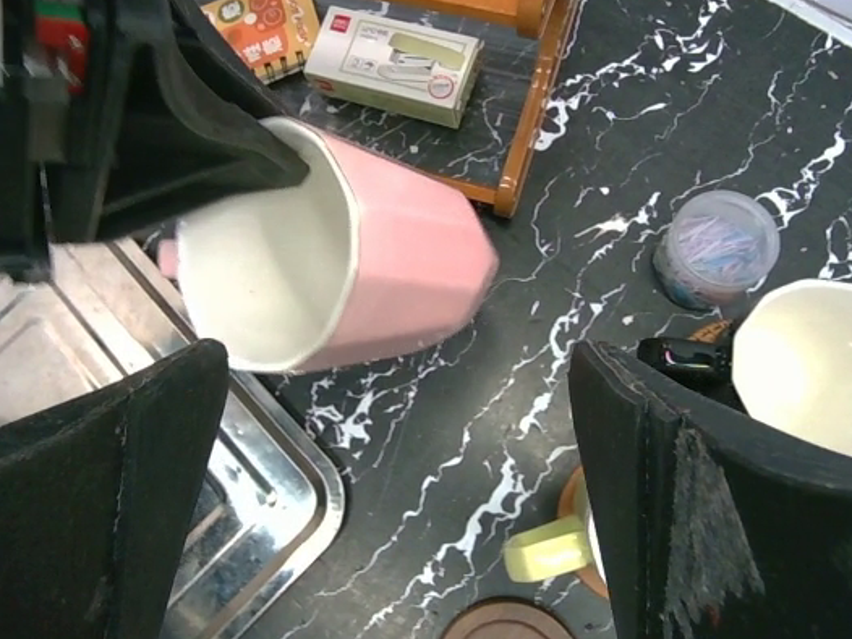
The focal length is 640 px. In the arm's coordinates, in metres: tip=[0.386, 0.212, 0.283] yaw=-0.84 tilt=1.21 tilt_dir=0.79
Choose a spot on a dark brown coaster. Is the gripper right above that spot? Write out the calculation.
Dark brown coaster: at (501, 630)
Spot straight below the gripper: (466, 441)
Error right in the image: about 0.018 m
Error up in the image: about -0.106 m
Image right, in the arm's axes = (cos(yaw), sin(yaw)) = (cos(-0.84), sin(-0.84)) = (0.667, -0.745)
Image up, in the arm's axes = (-sin(yaw), cos(yaw)) = (0.745, 0.667)
Move = error right * image right + error up * image up = 0.018 * (0.667, -0.745) + (-0.106) * (0.745, 0.667) = (-0.067, -0.084) m
Target = tip + move = (0.386, 0.212) + (-0.067, -0.084) = (0.319, 0.128) m
Length of the move = sqrt((-0.067)^2 + (-0.084)^2) = 0.107 m
Lined up (within 0.02 m)? 0.107 >= 0.02, so no
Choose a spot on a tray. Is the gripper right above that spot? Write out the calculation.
Tray: at (4, 353)
Spot straight below the gripper: (466, 441)
Error right in the image: about -0.326 m
Error up in the image: about 0.064 m
Image right, in the arm's axes = (cos(yaw), sin(yaw)) = (cos(-0.84), sin(-0.84)) = (0.667, -0.745)
Image up, in the arm's axes = (-sin(yaw), cos(yaw)) = (0.745, 0.667)
Move = error right * image right + error up * image up = -0.326 * (0.667, -0.745) + 0.064 * (0.745, 0.667) = (-0.170, 0.286) m
Target = tip + move = (0.386, 0.212) + (-0.170, 0.286) = (0.216, 0.498) m
Length of the move = sqrt((-0.170)^2 + 0.286^2) = 0.333 m
Lined up (within 0.02 m)? 0.333 >= 0.02, so no
